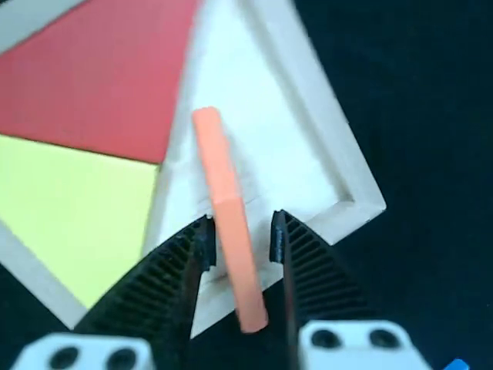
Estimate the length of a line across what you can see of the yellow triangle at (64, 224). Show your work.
True size: about 4.5 cm
Opposite edges: (54, 275), (79, 151)
Size in the image = sqrt((79 - 54)^2 + (275 - 151)^2) = 126 px
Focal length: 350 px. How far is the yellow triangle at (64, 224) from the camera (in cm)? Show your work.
Depth = focal length * true size / size in the image = 350 * 4.5 / 126 = 12.5 cm
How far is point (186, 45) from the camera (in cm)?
11.2
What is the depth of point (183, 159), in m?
0.123
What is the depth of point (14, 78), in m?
0.104
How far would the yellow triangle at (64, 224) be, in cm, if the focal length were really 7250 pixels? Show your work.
Depth = focal length * true size / size in the image = 7250 * 4.5 / 126 = 258.9 cm
